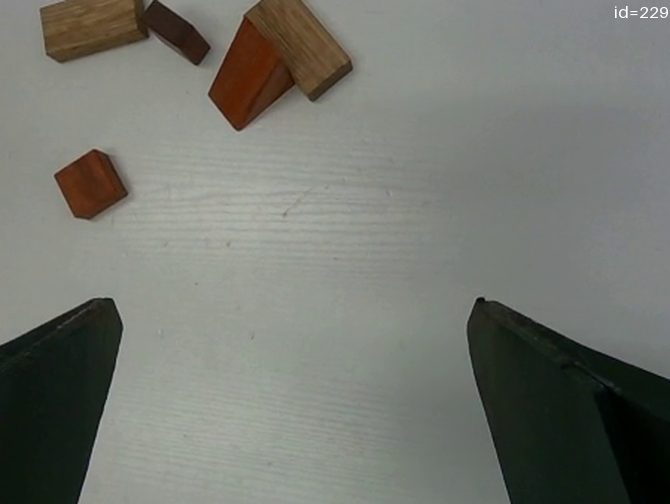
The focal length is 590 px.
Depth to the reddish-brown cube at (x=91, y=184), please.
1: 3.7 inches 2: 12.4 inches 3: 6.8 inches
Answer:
2: 12.4 inches
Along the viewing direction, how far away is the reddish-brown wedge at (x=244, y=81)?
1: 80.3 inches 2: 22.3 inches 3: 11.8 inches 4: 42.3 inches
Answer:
3: 11.8 inches
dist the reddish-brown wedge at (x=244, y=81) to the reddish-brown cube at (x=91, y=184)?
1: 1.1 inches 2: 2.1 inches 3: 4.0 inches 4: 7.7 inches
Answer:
3: 4.0 inches
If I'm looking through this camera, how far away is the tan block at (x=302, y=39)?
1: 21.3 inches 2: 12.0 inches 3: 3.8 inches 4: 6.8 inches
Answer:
2: 12.0 inches
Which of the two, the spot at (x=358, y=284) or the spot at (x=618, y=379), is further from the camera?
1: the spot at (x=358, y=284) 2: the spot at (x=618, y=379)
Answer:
1: the spot at (x=358, y=284)
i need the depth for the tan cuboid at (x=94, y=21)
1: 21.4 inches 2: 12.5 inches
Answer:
2: 12.5 inches
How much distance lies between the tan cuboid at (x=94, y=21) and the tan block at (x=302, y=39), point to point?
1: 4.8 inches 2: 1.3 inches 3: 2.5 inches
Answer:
1: 4.8 inches
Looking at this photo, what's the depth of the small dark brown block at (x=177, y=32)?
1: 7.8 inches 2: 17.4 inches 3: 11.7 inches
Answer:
3: 11.7 inches
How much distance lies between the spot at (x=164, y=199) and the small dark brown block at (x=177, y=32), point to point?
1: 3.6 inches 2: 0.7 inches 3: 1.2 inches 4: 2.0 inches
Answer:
1: 3.6 inches
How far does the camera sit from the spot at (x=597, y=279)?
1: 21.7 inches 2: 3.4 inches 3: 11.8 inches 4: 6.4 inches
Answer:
3: 11.8 inches
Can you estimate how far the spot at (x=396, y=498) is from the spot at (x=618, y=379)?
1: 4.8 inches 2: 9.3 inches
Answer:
2: 9.3 inches
